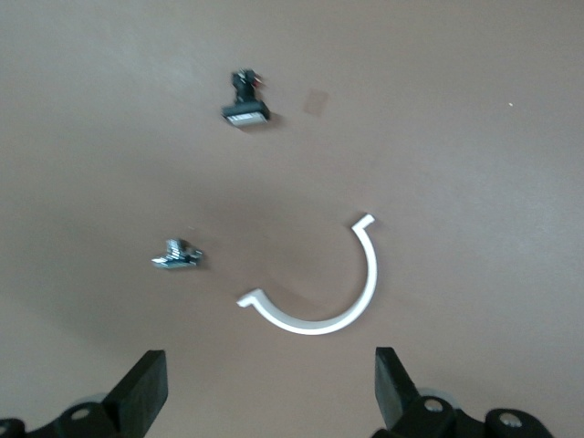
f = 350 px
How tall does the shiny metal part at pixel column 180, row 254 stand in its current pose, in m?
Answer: 0.017
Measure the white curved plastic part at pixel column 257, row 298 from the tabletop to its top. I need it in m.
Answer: 0.018
